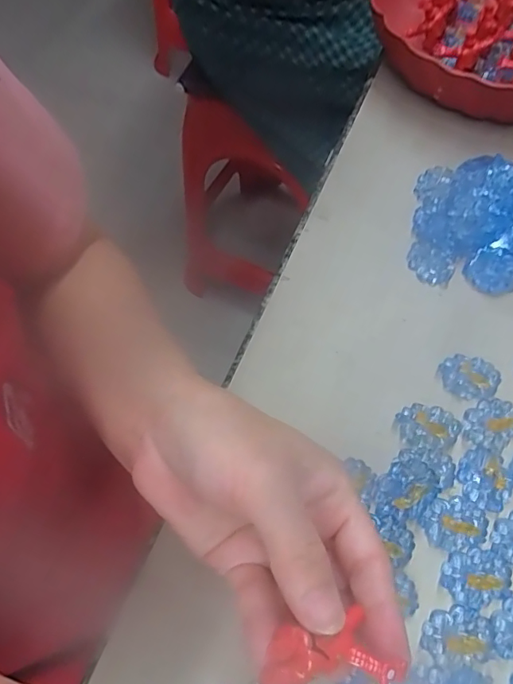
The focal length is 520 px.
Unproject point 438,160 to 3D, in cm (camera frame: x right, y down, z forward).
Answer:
(14.7, -14.1, 42.7)

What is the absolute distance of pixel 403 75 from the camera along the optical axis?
45.9 cm

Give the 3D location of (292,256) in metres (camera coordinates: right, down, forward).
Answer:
(0.028, -0.059, 0.394)

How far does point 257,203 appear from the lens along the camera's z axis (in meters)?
1.39

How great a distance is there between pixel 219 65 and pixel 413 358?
57.7 centimetres

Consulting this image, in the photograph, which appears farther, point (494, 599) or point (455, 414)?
point (455, 414)

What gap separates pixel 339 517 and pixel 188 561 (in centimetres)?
11.9

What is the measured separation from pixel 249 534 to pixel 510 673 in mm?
166

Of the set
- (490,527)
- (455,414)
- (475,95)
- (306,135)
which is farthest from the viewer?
(306,135)

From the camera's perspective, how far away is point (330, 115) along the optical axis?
753mm

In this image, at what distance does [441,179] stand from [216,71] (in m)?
0.47

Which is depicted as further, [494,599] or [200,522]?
[494,599]

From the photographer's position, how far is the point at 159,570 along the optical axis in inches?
10.98

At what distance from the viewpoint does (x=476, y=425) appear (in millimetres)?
308

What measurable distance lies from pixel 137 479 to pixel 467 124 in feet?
1.31

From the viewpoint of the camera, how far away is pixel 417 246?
38.2 cm

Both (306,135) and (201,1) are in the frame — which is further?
(306,135)

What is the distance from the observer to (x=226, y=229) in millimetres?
1417

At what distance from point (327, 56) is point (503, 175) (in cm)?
39.1

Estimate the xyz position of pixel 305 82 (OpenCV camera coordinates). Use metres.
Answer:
(0.069, -0.332, 0.732)

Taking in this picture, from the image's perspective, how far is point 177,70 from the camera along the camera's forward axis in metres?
1.63

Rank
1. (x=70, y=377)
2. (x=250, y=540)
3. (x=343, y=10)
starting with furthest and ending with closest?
1. (x=343, y=10)
2. (x=70, y=377)
3. (x=250, y=540)

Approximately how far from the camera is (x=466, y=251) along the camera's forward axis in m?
0.37
